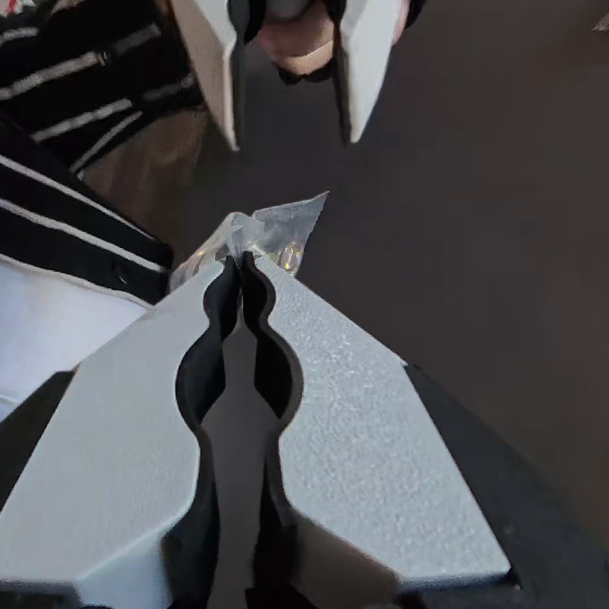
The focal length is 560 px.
[request] Pixel (434, 303) and pixel (570, 441): which one is nearer to the camera?
[reply] pixel (570, 441)
[request] Pixel (388, 168) and pixel (313, 129): which one is nearer to the camera?
[reply] pixel (388, 168)
[request] Pixel (45, 59) and pixel (191, 17): which one is nearer to the camera?
[reply] pixel (191, 17)
[request] Next, the distance between pixel (434, 303) and pixel (313, 129). (in meters)
[reply] 0.138 meters
[request] Pixel (570, 441) and pixel (388, 168): distance in meters?
[reply] 0.145 meters
[request] Estimate, in the real 3D scene, the distance from pixel (1, 205) to pixel (45, 59). (in meters)
[reply] 0.135 meters
[request] Give the depth of pixel (1, 205) relative to the camera. (in meters)
[reply] 0.262 meters
